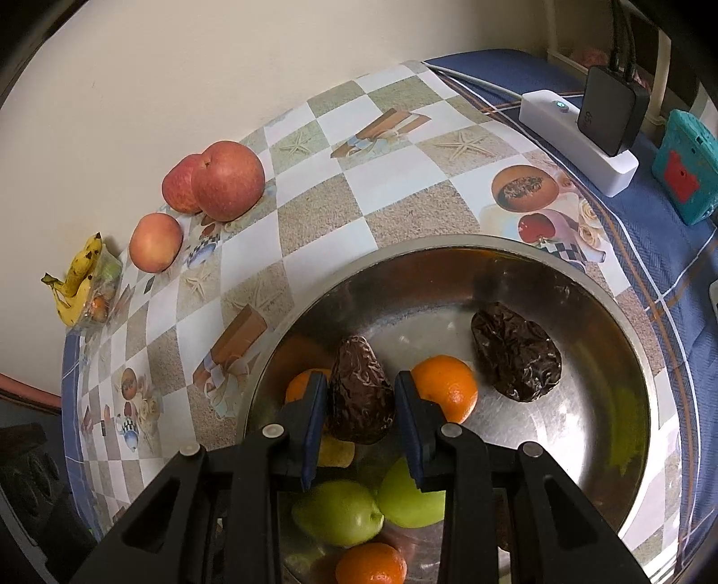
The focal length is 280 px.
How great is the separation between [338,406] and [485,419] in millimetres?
80

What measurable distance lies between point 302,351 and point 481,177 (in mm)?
163

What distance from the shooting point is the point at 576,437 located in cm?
10.3

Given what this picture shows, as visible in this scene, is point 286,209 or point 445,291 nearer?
point 445,291

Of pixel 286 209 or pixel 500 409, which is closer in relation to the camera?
pixel 500 409

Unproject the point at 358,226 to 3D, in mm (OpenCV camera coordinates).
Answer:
(1, -56, 181)

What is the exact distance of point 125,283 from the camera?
0.324 m

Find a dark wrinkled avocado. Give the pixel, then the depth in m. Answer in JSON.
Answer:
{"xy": [359, 391], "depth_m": 0.115}

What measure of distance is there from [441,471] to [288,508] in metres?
0.116

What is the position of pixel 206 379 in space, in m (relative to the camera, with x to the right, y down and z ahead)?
(-0.123, 0.057, 0.196)

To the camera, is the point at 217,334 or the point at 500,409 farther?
the point at 217,334

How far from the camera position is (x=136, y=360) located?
0.794 ft

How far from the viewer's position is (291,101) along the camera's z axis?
11.11 inches

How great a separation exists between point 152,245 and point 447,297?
29.4 centimetres

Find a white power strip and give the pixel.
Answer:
(579, 142)

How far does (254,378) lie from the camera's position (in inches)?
5.72

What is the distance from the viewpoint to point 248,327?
0.626 feet

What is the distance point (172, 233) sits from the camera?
254mm

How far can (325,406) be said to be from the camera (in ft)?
0.366
